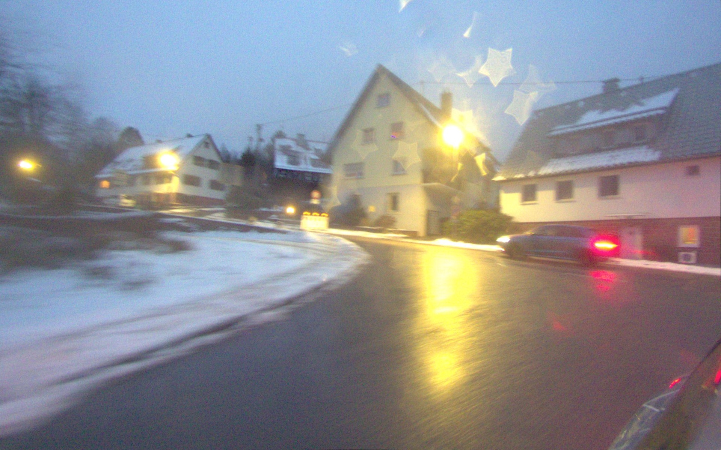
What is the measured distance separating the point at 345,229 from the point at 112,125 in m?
21.6

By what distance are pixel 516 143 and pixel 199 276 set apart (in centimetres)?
2275

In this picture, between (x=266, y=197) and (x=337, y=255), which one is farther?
(x=266, y=197)

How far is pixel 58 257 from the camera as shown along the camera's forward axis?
640 centimetres

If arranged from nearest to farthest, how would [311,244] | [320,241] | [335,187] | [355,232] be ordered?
[311,244] → [320,241] → [355,232] → [335,187]

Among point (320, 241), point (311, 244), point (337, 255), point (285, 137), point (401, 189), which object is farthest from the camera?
point (401, 189)

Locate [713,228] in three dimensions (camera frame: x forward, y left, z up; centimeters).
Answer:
(1545, -1484, -33)

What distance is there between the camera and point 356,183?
31.6 m

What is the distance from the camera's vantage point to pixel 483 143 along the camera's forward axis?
34.6 meters

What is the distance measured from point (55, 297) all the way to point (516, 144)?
979 inches

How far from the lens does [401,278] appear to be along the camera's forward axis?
8.48 meters

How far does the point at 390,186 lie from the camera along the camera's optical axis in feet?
96.9

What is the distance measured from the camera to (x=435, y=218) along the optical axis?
29.2 m

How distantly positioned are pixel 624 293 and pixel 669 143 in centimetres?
1376

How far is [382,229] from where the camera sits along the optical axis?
27.1 metres

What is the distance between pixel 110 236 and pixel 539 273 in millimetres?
9981

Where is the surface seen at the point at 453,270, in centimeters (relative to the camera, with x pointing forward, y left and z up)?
(982, -258, -127)

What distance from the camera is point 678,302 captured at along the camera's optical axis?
6889mm

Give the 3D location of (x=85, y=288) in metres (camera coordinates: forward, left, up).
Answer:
(5.65, 4.09, -0.99)

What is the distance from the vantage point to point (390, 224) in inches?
1100

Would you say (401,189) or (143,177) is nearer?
(401,189)

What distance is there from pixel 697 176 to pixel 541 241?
27.7 feet

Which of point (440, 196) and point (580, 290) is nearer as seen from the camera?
point (580, 290)
